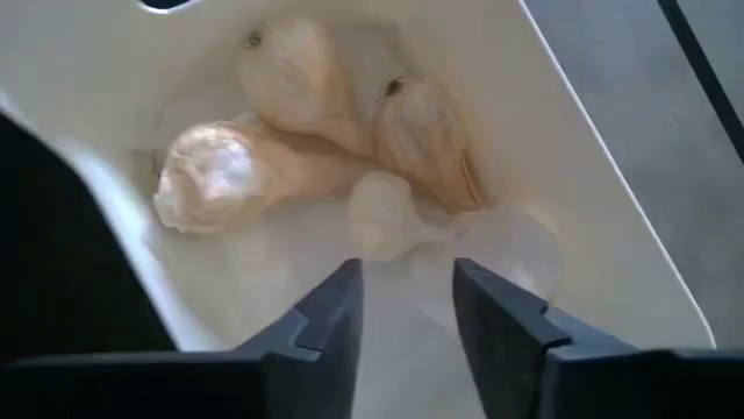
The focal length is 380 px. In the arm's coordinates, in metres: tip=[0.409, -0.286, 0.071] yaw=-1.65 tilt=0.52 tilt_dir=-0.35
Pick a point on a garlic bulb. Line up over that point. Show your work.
Garlic bulb: pixel (390, 215)
Going straight down, the gripper lands at: (385, 270)
Offset right in the image ≈ -0.001 m
Offset up in the image ≈ 0.022 m
Image right, in the arm's axes = (cos(yaw), sin(yaw)) = (cos(-1.65), sin(-1.65)) = (-0.079, -0.997)
Image up, in the arm's axes = (-sin(yaw), cos(yaw)) = (0.997, -0.079)
Move = offset right × image right + offset up × image up = -0.001 × (-0.079, -0.997) + 0.022 × (0.997, -0.079) = (0.022, -0.001) m
Goal = tip + move = (0.409, -0.286) + (0.022, -0.001) = (0.431, -0.287) m
Length of the move = √(0.022² + (-0.001)²) = 0.022 m
Lined up before moving (within 0.02 m)? 0.022 ≥ 0.02, so no
